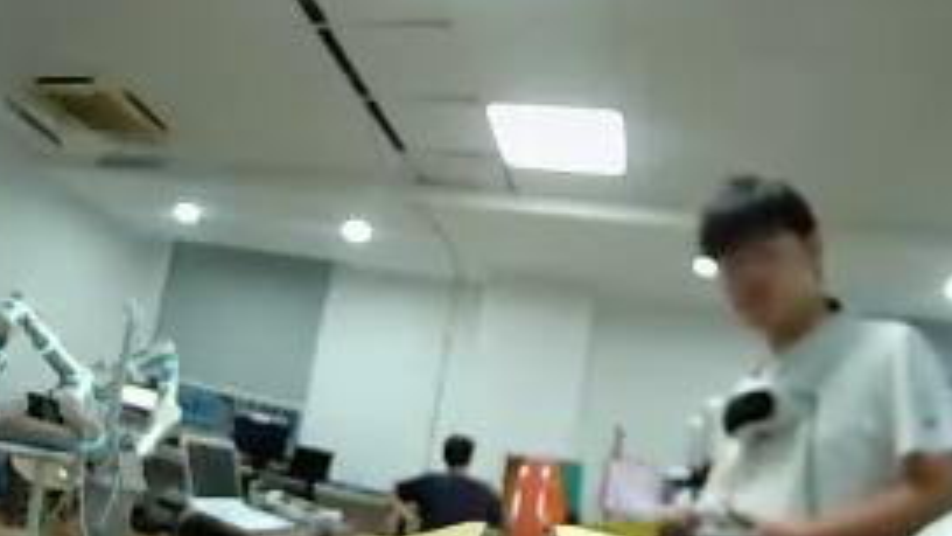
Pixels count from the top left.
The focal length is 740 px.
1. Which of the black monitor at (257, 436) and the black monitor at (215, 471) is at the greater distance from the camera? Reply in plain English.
Farther: the black monitor at (257, 436)
